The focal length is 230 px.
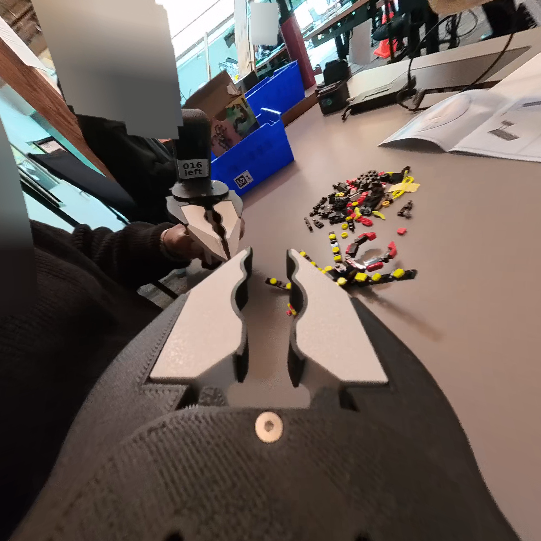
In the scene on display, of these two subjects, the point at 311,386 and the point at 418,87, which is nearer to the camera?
the point at 311,386

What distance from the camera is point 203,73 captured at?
14.722ft

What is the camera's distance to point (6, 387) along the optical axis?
170 mm

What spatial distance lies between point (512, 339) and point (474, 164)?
218mm

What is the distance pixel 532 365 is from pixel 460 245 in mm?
110

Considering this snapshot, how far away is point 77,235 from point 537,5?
690mm

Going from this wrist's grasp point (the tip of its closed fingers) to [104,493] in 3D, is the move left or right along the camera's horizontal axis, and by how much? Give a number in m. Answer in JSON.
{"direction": "left", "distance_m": 0.030}

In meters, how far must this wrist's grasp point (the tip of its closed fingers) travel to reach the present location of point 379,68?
0.857

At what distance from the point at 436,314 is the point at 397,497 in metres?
0.185

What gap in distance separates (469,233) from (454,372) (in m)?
0.136

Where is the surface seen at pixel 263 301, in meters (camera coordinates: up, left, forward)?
(-0.041, 0.009, 0.294)

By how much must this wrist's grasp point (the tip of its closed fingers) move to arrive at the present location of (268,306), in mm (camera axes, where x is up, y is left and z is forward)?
(-59, 2, 131)

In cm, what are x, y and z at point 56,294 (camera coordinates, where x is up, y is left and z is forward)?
(-2.7, 23.3, 24.7)

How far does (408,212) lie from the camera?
26.2cm

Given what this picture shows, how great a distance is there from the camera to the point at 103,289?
1.101ft

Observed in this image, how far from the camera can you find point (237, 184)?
553 mm

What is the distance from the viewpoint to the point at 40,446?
0.177 m

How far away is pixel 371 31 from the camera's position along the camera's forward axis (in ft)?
8.661

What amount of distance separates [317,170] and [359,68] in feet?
12.518

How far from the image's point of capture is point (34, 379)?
0.625 feet

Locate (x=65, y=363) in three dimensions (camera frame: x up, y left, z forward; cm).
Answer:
(-9.0, 19.8, 22.0)

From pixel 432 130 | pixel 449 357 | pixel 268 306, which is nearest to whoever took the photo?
pixel 449 357

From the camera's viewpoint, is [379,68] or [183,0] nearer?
[379,68]

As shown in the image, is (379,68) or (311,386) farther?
(379,68)

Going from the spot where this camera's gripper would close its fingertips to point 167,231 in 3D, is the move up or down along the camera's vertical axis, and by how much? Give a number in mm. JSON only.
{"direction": "up", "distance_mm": 48}

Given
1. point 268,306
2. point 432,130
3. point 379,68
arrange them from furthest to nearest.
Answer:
point 379,68
point 432,130
point 268,306

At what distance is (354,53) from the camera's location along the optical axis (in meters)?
2.836
